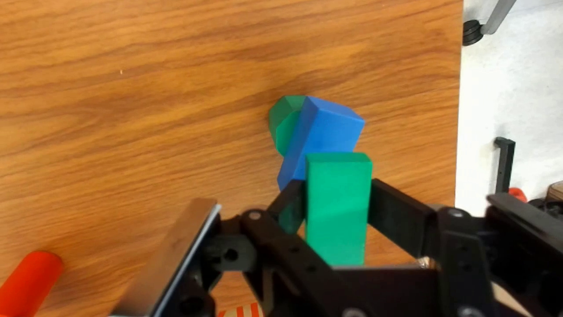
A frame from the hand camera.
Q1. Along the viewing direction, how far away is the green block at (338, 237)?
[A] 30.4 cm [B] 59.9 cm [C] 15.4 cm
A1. C

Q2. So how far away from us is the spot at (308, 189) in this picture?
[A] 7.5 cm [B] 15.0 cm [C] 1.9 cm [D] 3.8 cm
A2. B

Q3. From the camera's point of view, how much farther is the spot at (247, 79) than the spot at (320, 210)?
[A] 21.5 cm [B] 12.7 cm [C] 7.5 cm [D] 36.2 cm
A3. C

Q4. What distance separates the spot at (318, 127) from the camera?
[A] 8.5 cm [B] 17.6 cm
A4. B

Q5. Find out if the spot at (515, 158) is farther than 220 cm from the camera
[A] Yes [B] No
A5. B

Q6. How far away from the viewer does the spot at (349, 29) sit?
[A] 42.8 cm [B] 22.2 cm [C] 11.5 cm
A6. B

